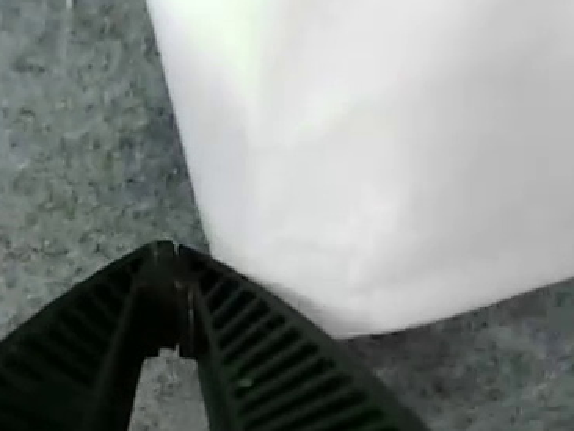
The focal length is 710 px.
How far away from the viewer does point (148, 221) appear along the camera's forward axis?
0.474 ft

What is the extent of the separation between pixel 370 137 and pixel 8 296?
8.0 cm

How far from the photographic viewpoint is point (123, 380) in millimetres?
104

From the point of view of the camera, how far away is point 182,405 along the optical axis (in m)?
0.156

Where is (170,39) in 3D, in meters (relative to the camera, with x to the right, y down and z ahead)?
(-0.021, -0.031, 0.123)

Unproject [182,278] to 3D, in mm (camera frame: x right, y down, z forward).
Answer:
(-17, 11, 119)

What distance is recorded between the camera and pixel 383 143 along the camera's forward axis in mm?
124

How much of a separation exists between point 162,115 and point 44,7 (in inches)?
1.20

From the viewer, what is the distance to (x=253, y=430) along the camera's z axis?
0.290ft

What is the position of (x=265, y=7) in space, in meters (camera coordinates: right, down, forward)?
(-0.003, -0.035, 0.119)

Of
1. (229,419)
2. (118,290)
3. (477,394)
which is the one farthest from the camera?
(477,394)

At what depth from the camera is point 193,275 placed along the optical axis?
119 millimetres

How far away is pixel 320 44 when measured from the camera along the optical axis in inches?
4.75

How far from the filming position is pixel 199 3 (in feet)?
0.391

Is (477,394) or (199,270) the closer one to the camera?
(199,270)

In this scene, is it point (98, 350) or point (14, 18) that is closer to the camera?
point (98, 350)

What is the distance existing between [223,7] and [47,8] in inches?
1.40

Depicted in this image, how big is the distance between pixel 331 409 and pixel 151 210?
0.217 ft

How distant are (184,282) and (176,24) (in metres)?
0.045

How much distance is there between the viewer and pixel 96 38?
13.2 centimetres

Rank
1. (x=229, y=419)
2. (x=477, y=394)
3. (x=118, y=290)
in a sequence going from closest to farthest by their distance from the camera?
(x=229, y=419)
(x=118, y=290)
(x=477, y=394)

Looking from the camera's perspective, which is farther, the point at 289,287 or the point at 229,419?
the point at 289,287
